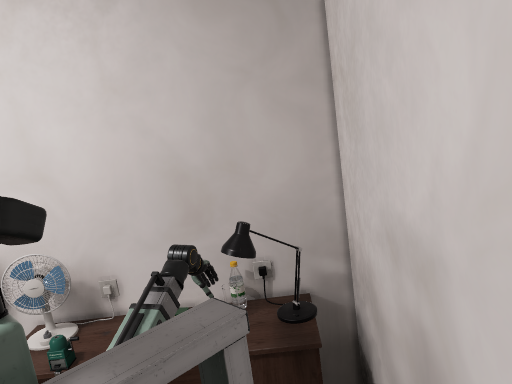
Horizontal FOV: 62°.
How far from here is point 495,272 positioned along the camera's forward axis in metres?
0.59

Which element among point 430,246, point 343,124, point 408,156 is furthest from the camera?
point 343,124

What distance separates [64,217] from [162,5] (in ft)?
3.33

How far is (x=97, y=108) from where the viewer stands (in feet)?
5.94

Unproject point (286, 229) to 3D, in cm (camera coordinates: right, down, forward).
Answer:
(13.7, 16.8, 189.7)

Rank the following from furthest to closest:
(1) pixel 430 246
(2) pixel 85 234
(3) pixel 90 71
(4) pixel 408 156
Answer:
(2) pixel 85 234
(3) pixel 90 71
(4) pixel 408 156
(1) pixel 430 246

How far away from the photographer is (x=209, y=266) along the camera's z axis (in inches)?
56.98

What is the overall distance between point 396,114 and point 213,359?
0.65m

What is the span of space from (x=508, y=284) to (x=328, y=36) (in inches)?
54.51

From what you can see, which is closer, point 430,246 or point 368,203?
point 430,246

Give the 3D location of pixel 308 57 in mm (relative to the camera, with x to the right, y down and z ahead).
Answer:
(217, -555, 1749)

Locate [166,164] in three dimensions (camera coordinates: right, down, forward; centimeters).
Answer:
(-39.1, -12.0, 185.1)

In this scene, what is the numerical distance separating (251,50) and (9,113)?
1073mm

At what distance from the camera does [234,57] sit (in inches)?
69.12

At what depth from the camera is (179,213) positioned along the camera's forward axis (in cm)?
189.4

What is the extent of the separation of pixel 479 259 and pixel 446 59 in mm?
311

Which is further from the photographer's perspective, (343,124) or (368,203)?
(343,124)

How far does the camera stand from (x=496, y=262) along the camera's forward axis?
0.59 metres

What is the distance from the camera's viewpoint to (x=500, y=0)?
496 mm

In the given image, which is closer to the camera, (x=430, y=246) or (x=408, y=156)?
(x=430, y=246)

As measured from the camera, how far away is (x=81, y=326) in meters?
1.94

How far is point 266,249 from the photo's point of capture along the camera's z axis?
1.92 metres

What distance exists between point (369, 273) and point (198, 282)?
0.61 m
